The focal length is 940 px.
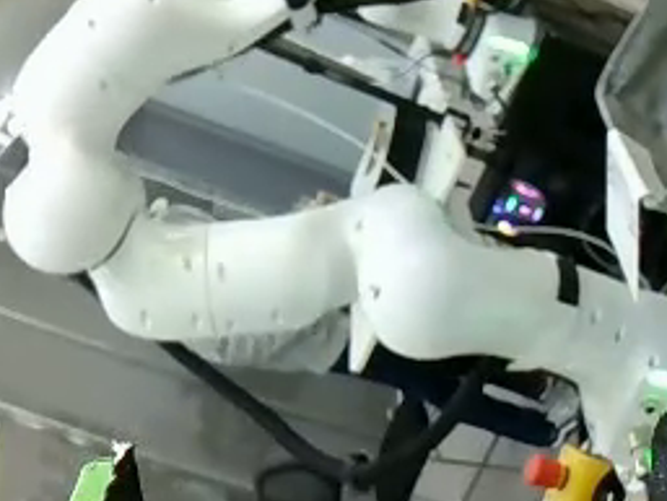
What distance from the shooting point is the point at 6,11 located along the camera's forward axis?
4.12m

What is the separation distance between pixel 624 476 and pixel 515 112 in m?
1.05

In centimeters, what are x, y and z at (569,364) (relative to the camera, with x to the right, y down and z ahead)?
(23.3, 11.3, 91.4)

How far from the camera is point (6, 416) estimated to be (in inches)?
129.93

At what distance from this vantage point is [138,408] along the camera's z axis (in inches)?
143.25

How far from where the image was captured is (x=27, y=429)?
10.816ft

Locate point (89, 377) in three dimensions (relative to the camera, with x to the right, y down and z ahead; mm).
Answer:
(-969, 505, 3658)

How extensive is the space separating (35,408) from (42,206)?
282.4 centimetres

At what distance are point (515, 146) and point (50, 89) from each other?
1.31 meters

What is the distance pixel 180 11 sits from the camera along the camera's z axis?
80.8 centimetres

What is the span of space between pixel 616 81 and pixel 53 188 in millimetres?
529

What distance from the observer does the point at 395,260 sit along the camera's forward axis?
84.3cm

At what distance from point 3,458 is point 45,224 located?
264.4 centimetres

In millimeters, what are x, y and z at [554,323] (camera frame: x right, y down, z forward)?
(212, 70, 894)

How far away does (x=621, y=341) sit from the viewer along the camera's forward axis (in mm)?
899

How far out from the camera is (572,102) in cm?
187.5

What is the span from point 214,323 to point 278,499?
93.39 inches

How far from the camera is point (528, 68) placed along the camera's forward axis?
6.037ft
